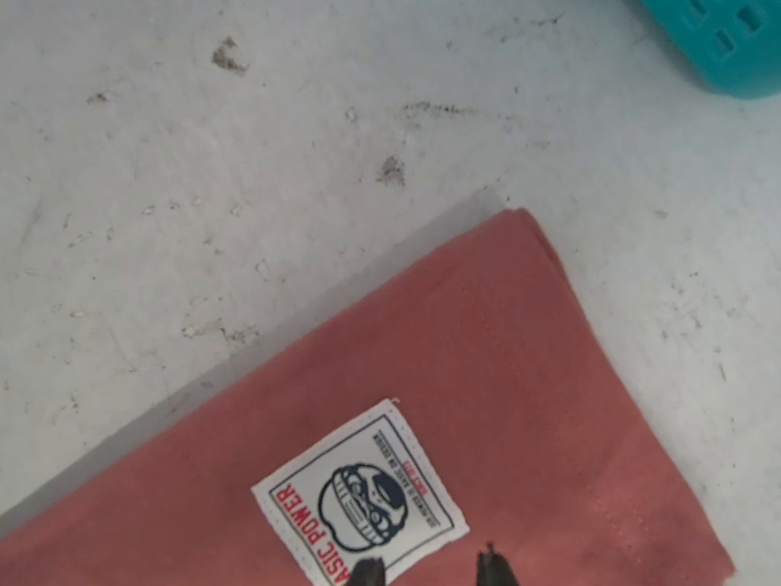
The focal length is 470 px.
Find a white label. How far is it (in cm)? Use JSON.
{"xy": [359, 501], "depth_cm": 13.1}
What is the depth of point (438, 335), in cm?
13.2
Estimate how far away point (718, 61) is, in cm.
12.7
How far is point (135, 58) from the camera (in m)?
0.135
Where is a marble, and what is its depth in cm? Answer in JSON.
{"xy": [125, 127], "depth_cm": 13.4}
